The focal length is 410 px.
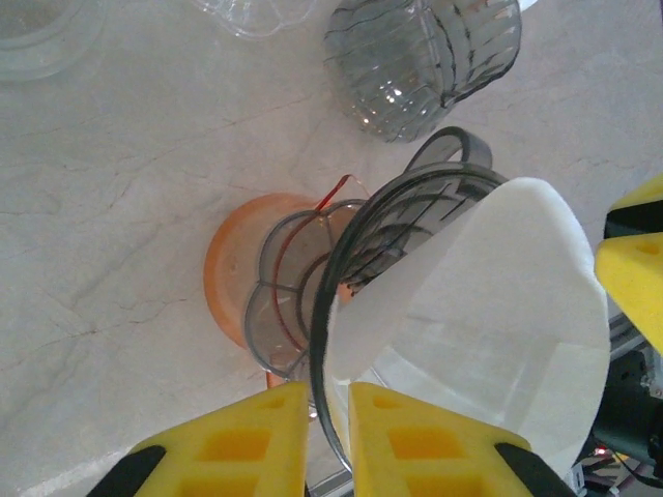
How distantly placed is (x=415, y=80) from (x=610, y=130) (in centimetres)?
34.5

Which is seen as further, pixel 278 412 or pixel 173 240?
pixel 173 240

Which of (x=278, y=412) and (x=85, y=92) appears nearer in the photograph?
(x=278, y=412)

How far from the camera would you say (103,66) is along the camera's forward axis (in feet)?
0.736

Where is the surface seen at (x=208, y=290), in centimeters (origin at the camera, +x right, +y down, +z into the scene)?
(-7.2, 2.5, 24.9)

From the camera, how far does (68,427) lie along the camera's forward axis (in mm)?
217

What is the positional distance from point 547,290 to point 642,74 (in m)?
0.514

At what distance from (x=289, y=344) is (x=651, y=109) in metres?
0.562

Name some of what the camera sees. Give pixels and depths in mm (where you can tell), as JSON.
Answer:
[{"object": "smoky dripper", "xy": [363, 259]}, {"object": "orange cup", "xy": [233, 280], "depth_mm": 252}, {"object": "filter", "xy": [497, 331]}]

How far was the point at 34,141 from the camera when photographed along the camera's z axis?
0.689 ft

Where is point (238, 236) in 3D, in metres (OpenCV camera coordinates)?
(-0.053, -0.008, 0.251)

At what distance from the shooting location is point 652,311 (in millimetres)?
106

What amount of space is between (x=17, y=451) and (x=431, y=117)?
1.005 ft

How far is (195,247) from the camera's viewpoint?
0.811 ft

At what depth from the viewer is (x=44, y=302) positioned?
21.2 centimetres

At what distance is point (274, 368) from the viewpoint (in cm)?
17.3

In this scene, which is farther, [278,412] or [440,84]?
[440,84]

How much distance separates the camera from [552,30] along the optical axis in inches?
15.93
